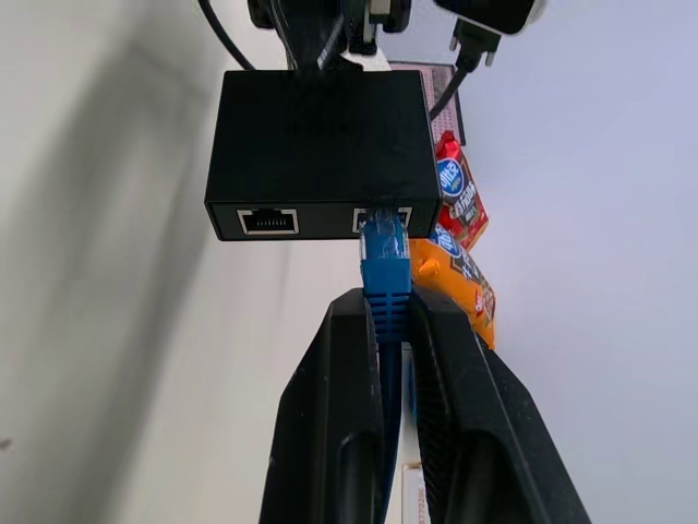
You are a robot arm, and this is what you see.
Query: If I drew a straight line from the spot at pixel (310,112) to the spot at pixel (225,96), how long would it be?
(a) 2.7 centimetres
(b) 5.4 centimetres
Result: (a)
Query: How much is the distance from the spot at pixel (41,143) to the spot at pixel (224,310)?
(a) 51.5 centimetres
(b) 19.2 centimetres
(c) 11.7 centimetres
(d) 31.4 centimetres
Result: (c)
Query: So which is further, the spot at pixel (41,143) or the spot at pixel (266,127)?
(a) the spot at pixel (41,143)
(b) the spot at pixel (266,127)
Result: (a)
